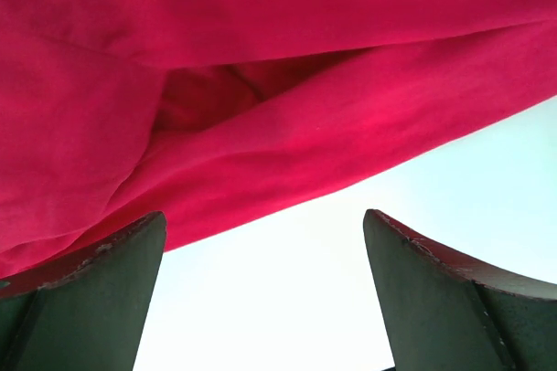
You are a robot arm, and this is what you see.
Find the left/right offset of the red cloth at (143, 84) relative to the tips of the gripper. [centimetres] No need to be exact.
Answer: left: 6
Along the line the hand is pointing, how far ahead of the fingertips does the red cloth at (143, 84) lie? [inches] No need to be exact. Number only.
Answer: 2
